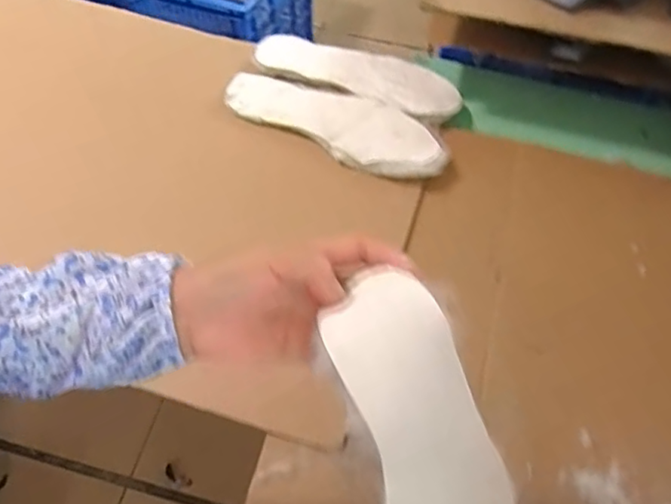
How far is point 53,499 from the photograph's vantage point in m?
1.155

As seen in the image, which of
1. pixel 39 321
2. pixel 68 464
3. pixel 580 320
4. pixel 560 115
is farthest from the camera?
pixel 68 464

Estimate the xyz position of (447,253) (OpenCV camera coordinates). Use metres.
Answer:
(0.122, 0.001, 0.639)

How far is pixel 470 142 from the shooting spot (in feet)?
2.404

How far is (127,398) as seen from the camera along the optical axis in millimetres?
1286

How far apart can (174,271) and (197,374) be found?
10.25 inches

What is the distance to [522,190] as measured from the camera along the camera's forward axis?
67.8 centimetres

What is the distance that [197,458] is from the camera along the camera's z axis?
1.229 m

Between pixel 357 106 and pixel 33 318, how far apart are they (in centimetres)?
51.5

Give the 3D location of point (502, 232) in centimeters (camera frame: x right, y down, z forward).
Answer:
(18.3, -2.1, 64.3)

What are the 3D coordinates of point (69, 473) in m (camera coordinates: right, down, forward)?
(-0.541, 0.450, 1.193)

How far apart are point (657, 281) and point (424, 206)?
0.256 m

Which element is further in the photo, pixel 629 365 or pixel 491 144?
pixel 491 144

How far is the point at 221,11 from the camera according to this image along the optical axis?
1.391 meters

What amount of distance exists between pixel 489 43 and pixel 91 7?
568 mm

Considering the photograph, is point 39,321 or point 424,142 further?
point 424,142

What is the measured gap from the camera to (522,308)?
59.6cm

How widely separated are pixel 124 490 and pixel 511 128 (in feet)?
3.313

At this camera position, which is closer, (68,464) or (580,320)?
(580,320)

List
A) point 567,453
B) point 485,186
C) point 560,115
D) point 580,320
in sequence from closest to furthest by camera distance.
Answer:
point 567,453 → point 580,320 → point 485,186 → point 560,115

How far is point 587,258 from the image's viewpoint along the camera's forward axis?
0.617m

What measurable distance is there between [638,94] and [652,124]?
0.048 metres

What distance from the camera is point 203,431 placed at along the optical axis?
1256 millimetres
